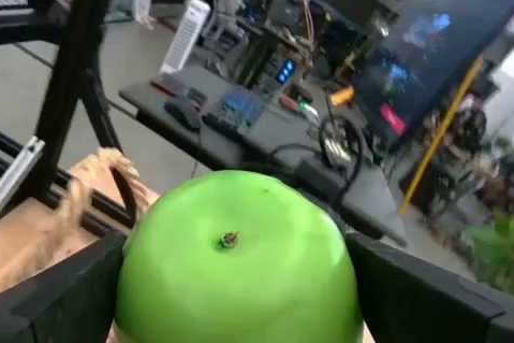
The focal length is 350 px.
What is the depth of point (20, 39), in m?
0.57
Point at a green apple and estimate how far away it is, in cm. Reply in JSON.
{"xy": [237, 303], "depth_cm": 7.6}
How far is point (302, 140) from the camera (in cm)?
101.3
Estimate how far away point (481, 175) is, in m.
4.20
